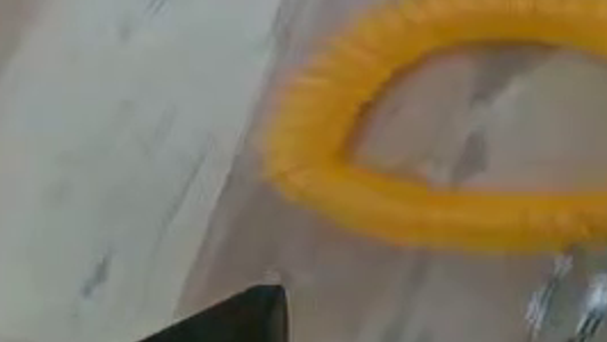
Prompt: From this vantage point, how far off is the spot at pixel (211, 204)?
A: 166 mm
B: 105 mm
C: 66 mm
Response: B: 105 mm

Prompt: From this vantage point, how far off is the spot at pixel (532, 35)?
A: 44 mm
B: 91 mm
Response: B: 91 mm

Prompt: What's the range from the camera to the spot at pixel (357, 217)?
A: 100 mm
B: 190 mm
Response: A: 100 mm

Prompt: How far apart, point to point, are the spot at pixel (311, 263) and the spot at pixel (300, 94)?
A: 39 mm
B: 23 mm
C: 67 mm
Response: B: 23 mm

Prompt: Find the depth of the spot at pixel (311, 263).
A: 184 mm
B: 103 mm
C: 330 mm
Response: B: 103 mm

